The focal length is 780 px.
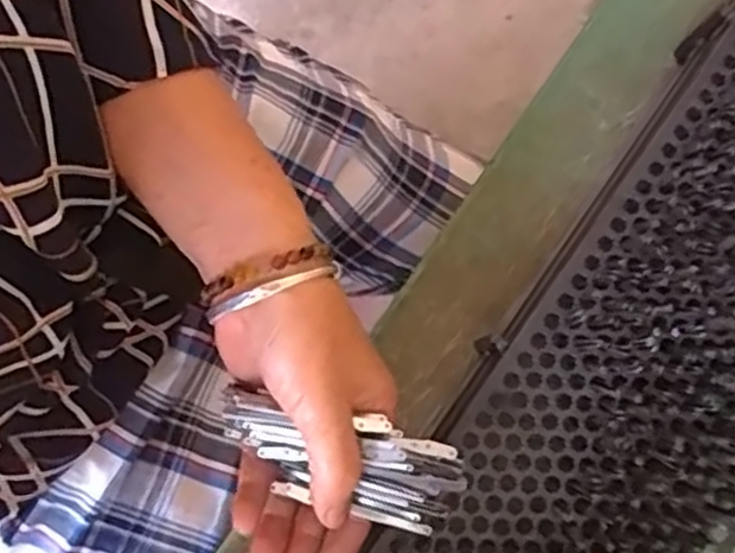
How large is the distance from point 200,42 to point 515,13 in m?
0.846

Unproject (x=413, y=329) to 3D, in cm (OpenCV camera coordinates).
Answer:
(2.6, 3.0, 44.3)

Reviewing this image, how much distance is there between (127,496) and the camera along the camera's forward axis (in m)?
0.458

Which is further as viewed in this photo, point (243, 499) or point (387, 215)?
point (387, 215)

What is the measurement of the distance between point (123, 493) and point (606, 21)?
0.404 metres

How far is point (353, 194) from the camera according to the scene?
1.744 feet

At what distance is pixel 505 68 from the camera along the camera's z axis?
1.086m

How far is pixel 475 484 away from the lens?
14.56 inches

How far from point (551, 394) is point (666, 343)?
61 mm

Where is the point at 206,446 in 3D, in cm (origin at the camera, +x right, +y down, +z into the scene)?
(-9.9, 10.5, 48.3)

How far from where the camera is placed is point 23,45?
0.263 meters

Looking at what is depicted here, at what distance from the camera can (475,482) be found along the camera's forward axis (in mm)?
370

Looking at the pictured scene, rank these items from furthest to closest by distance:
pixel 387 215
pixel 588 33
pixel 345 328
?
pixel 387 215 → pixel 588 33 → pixel 345 328

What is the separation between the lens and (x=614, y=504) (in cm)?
36.8

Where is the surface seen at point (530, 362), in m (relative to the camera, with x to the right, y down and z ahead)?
(0.079, 0.042, 0.377)

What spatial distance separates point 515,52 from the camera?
1086mm

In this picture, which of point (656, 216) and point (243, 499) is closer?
point (243, 499)

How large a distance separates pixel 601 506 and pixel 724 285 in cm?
12.2

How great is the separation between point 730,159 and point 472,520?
0.217m

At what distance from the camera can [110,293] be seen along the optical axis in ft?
1.328

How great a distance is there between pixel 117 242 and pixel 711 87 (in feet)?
1.043

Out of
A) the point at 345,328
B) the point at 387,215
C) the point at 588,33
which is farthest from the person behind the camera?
the point at 387,215

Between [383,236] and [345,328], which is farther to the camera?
[383,236]
